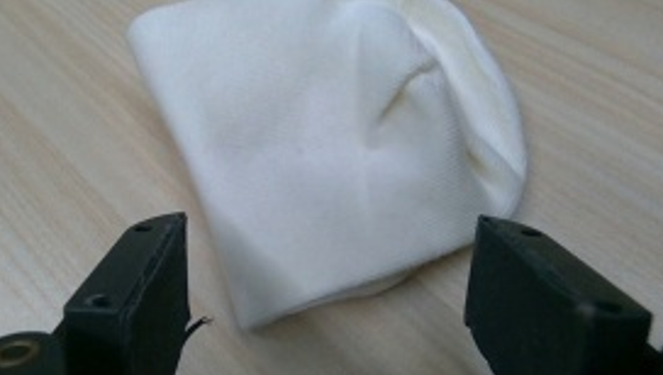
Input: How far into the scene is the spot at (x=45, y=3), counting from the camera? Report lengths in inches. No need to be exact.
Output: approx. 7in
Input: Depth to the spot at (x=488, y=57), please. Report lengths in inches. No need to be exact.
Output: approx. 6in
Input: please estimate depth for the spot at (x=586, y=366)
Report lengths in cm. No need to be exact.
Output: approx. 7cm
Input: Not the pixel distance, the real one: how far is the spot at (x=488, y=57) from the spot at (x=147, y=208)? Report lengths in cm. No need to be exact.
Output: approx. 10cm
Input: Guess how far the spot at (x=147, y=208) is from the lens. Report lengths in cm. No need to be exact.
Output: approx. 14cm
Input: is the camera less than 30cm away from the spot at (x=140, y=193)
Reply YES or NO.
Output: YES
